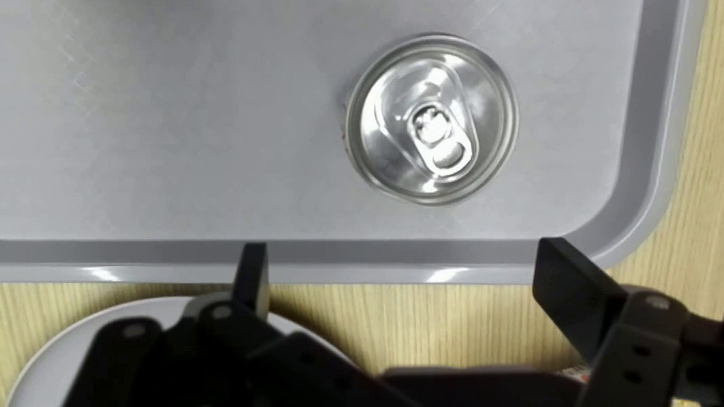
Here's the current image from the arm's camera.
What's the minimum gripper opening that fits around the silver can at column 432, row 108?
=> 5.3 cm.
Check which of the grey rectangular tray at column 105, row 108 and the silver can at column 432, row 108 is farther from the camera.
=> The grey rectangular tray.
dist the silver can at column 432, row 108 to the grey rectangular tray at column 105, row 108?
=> 18.7 cm.
